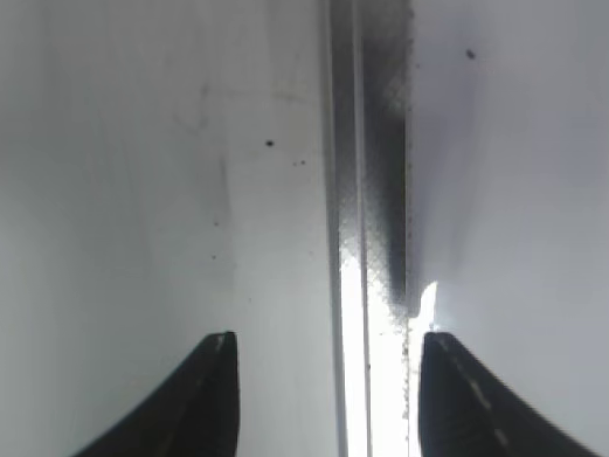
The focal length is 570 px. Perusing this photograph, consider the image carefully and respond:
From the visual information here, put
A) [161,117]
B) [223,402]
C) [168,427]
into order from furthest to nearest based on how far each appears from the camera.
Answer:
[161,117] > [223,402] > [168,427]

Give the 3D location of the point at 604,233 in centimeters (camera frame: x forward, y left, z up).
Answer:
(13.5, -7.0, -0.1)

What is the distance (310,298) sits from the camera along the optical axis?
0.148 m

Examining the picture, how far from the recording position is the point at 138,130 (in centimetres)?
13.5

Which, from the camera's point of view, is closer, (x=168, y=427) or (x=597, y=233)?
(x=168, y=427)

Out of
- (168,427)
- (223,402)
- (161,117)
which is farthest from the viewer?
(161,117)

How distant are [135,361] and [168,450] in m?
0.085

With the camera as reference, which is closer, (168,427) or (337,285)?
(168,427)

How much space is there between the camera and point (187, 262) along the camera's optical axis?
0.479 ft

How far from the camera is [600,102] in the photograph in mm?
125

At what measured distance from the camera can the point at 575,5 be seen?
0.119 metres

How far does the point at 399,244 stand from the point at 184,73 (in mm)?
64

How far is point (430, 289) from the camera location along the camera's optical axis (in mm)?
142

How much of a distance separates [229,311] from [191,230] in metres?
0.024

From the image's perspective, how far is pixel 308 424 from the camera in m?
0.161

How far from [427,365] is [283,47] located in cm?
7.4

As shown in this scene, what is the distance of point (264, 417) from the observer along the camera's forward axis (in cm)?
16.1

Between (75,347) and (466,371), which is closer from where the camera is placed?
(466,371)

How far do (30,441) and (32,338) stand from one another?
3.4 centimetres

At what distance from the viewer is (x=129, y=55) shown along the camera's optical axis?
129mm

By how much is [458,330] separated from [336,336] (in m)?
0.031

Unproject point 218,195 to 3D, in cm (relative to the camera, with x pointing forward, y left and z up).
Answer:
(13.9, 2.1, 0.8)

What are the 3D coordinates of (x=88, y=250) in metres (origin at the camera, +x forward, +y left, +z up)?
(0.146, 0.055, -0.006)
